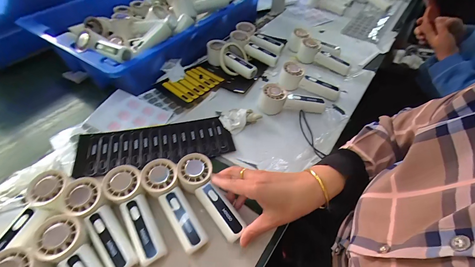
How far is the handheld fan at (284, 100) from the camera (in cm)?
54.0
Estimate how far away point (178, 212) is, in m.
0.346
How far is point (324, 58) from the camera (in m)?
0.636
